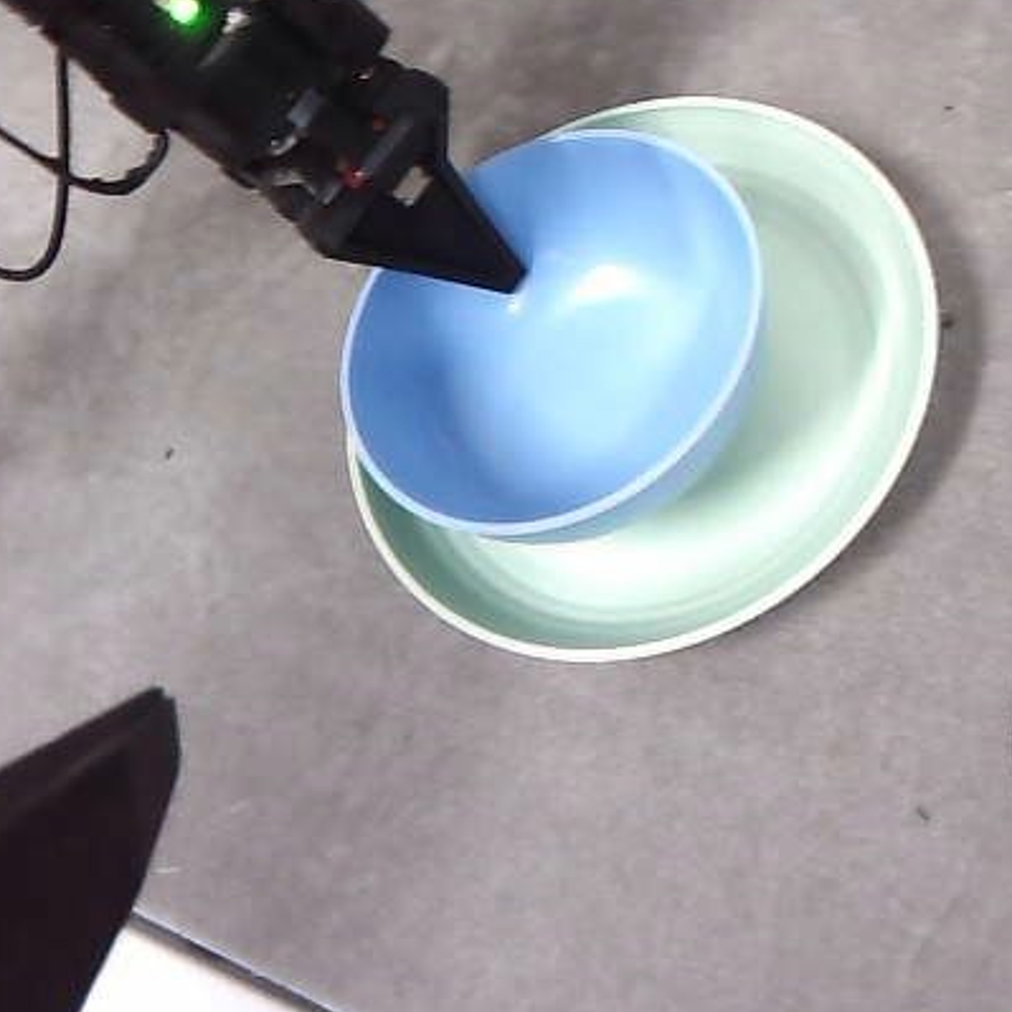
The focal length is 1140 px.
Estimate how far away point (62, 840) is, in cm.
10.0
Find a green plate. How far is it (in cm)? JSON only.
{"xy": [820, 445], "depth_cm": 35.4}
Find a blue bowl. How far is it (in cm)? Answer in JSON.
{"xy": [551, 412], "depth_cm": 38.7}
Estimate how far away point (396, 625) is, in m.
0.389
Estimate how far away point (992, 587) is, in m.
0.323
